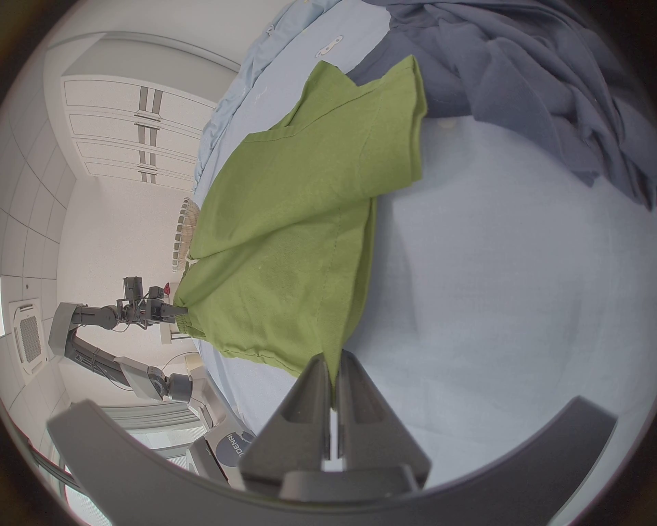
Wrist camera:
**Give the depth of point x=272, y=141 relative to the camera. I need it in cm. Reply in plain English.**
Approximately 15.2 cm.

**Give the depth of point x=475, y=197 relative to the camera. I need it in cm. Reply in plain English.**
Approximately 6.1 cm.

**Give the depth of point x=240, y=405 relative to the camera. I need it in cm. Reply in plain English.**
Approximately 22.2 cm.

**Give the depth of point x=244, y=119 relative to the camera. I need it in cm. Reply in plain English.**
Approximately 35.2 cm.

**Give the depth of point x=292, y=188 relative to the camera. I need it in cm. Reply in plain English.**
Approximately 11.3 cm.

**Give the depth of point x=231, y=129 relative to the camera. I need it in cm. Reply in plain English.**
Approximately 45.5 cm.

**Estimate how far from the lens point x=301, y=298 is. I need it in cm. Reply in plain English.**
I'd estimate 11.9 cm.

